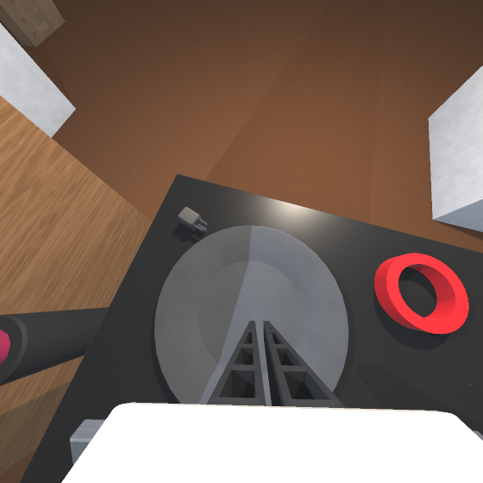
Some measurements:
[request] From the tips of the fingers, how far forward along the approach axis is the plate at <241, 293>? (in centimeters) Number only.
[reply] 12.9
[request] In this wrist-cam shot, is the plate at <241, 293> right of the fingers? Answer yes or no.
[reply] no
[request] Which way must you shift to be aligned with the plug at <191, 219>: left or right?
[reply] left
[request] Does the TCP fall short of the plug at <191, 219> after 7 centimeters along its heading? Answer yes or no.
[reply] yes
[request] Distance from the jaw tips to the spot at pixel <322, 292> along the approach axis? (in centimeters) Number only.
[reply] 12.5
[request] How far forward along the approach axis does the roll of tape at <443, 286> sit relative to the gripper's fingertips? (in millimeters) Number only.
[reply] 130
